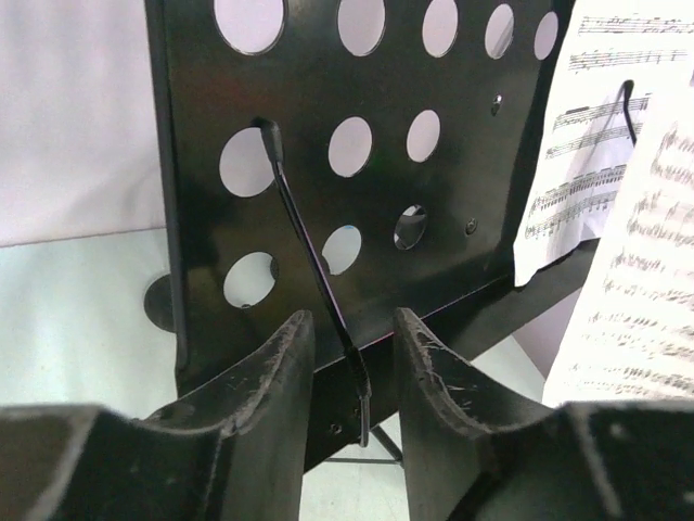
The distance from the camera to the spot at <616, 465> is 3.0cm.
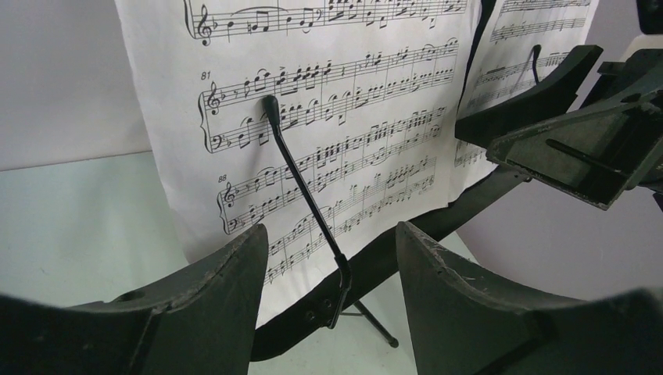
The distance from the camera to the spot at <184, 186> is 12.6cm.
